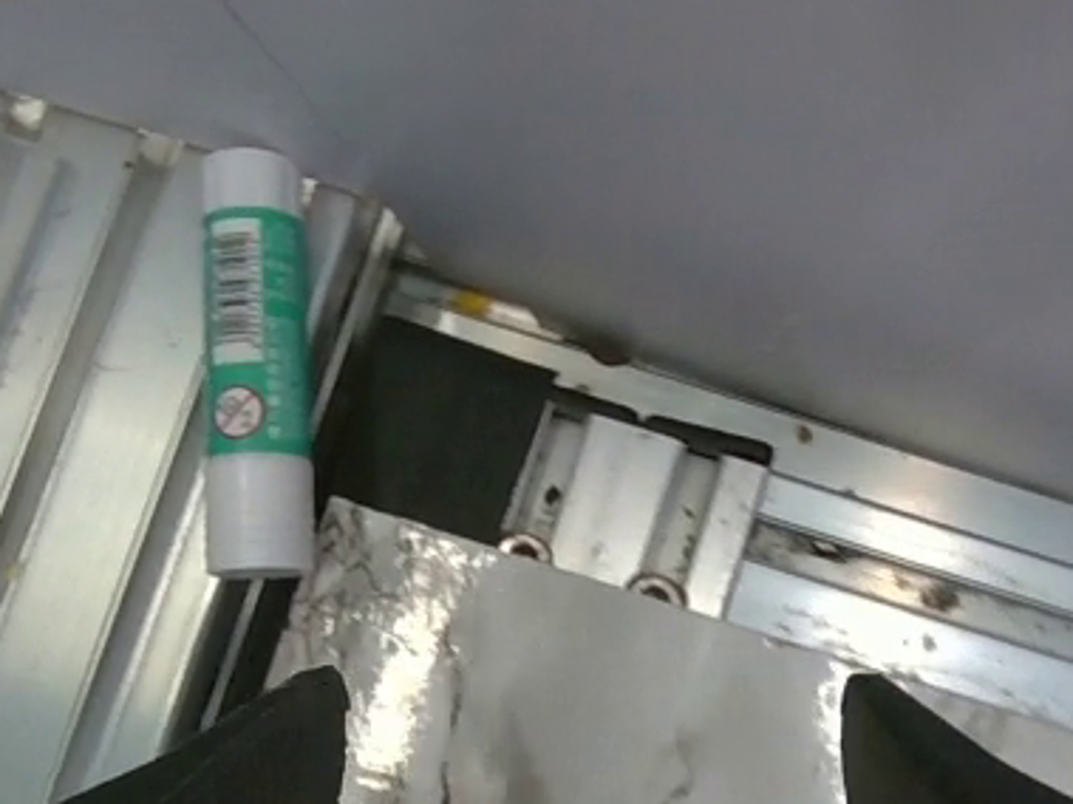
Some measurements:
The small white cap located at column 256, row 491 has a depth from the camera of 202 mm.
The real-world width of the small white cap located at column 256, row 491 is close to 18 mm.
